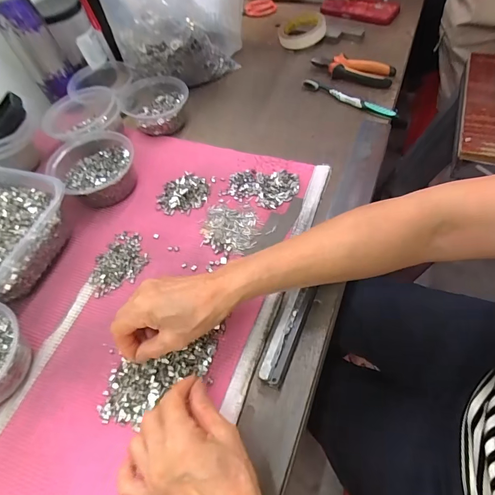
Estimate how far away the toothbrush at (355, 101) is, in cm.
60.8
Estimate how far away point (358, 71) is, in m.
0.636
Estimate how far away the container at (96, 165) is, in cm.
51.3
